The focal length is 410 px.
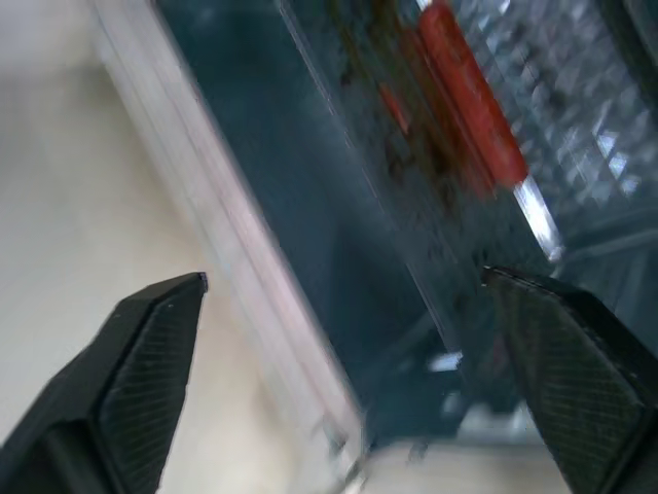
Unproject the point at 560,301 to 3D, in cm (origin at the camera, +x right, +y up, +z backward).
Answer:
(4.4, -1.0, -7.3)

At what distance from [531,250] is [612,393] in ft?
0.823

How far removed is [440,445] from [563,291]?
11.9 centimetres

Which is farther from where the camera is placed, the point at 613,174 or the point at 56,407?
the point at 613,174

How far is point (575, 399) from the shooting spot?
0.069m

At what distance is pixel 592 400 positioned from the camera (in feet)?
0.212

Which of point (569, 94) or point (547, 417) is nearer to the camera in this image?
point (547, 417)

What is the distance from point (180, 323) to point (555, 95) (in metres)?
0.306

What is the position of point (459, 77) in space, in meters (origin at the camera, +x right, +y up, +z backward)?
(0.081, 0.099, -0.238)

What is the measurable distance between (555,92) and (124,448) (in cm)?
32.8

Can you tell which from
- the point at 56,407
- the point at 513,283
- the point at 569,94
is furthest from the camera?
the point at 569,94

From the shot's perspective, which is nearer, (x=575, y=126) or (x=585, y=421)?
(x=585, y=421)

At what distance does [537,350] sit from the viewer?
0.080 meters

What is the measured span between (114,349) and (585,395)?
0.077 meters

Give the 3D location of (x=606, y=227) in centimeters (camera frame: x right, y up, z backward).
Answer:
(20.9, 1.4, -29.6)

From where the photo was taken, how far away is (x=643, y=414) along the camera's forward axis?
5.7 cm

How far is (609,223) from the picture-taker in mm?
295

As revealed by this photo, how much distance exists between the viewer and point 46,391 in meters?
0.061

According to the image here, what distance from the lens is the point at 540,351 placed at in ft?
0.258

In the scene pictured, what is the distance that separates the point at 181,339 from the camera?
8.5 centimetres

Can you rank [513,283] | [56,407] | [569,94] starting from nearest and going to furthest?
[56,407] < [513,283] < [569,94]

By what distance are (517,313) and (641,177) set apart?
0.265m

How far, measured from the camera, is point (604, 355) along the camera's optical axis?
6.3 centimetres
